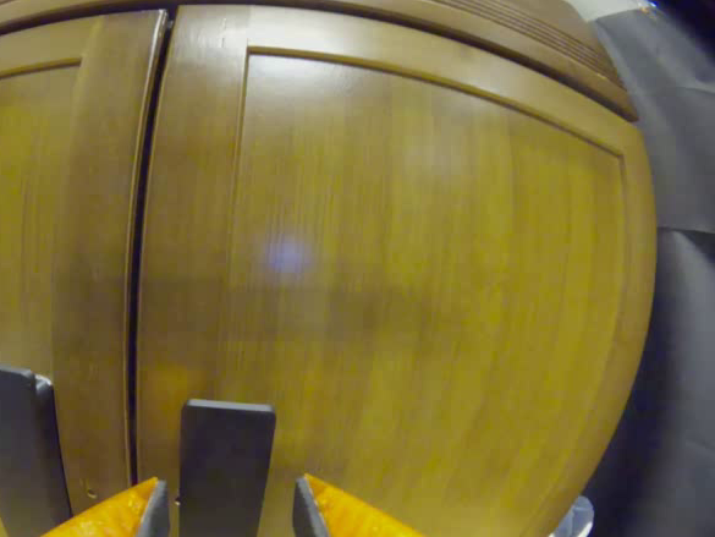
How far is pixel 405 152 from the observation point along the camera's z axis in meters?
0.15

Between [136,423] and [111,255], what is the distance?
0.08m

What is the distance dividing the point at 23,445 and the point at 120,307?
0.07 metres

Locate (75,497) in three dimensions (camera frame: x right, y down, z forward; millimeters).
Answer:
(-128, 124, 118)

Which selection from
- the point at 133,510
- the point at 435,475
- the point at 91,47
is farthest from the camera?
the point at 435,475

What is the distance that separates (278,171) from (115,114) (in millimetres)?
71

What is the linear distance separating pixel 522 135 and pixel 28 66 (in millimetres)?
228

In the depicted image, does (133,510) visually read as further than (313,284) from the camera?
No

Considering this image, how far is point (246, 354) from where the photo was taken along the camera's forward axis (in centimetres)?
13.7

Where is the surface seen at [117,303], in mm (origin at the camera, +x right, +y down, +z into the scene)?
(-89, 13, 126)

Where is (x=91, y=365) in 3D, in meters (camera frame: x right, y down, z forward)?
(-0.104, 0.042, 0.123)

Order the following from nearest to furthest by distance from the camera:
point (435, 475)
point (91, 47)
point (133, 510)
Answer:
point (133, 510), point (91, 47), point (435, 475)

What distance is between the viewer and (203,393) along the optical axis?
0.13 meters

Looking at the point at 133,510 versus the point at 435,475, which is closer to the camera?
the point at 133,510

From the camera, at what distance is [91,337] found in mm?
123

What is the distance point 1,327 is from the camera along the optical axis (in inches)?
4.31

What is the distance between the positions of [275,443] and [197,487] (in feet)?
0.13

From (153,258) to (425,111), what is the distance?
0.430ft

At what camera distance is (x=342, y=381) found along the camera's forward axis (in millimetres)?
148

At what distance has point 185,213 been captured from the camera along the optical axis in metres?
0.13

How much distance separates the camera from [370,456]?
15.4cm

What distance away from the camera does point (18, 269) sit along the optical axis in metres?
0.11
